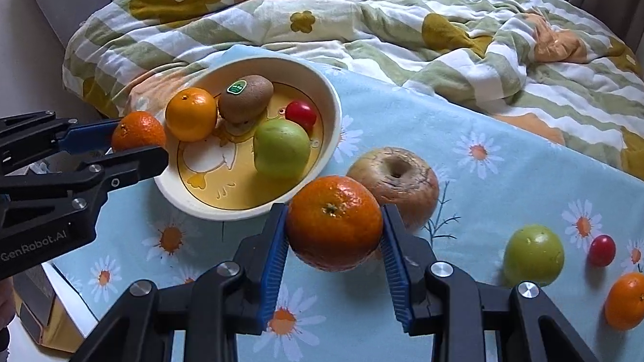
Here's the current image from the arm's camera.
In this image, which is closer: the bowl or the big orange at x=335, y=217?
the big orange

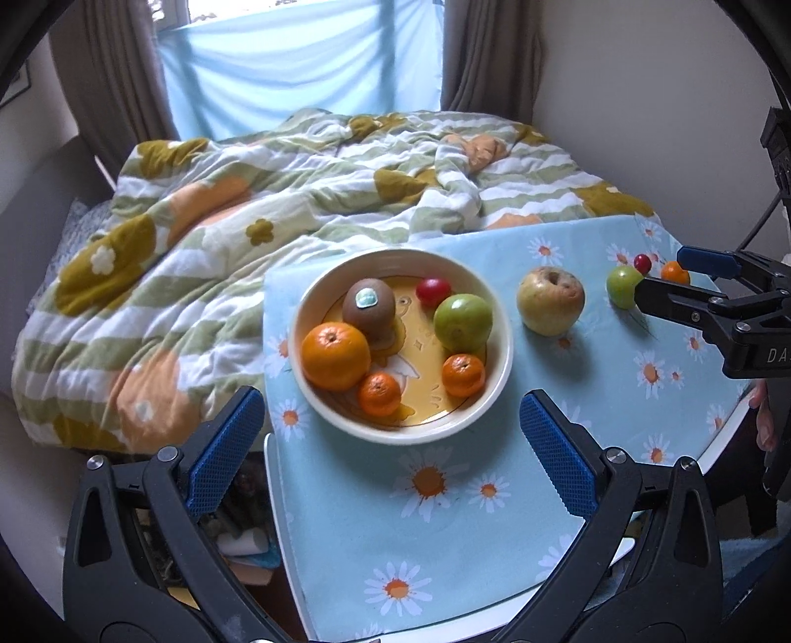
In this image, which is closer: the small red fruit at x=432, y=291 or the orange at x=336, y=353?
the orange

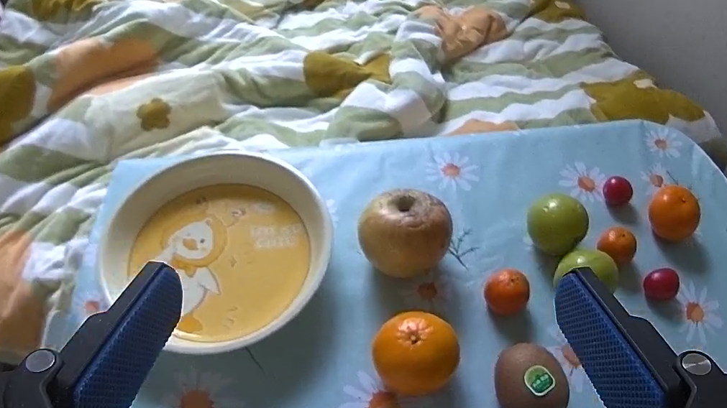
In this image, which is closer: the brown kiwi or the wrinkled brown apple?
the brown kiwi

